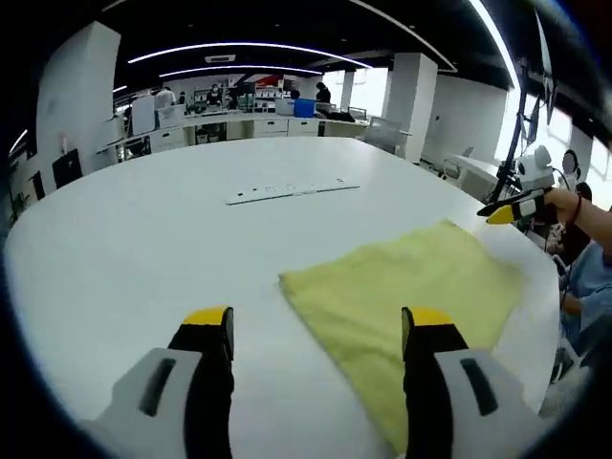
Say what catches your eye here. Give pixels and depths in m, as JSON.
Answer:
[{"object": "white table", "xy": [143, 249], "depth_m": 0.207}]

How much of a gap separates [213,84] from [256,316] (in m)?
6.738

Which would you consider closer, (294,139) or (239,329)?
(239,329)

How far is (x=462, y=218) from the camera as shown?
39.7cm

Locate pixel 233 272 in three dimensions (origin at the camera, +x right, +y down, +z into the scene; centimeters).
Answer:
(-9.1, 5.1, 20.9)

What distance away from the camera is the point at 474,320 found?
0.544 ft

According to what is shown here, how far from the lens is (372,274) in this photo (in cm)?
22.1

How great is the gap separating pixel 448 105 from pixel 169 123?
545.9 cm

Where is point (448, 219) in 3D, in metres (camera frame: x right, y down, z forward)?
(0.294, -0.015, 0.379)

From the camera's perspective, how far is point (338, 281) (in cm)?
21.1

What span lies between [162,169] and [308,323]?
598mm

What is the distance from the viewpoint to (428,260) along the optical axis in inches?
9.86

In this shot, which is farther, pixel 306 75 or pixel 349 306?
pixel 306 75

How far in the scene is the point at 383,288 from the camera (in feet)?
0.672

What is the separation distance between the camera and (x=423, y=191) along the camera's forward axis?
0.497 metres

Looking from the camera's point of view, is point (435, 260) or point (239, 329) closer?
point (239, 329)

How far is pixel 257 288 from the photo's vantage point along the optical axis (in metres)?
0.196

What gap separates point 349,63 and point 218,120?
216.32 inches
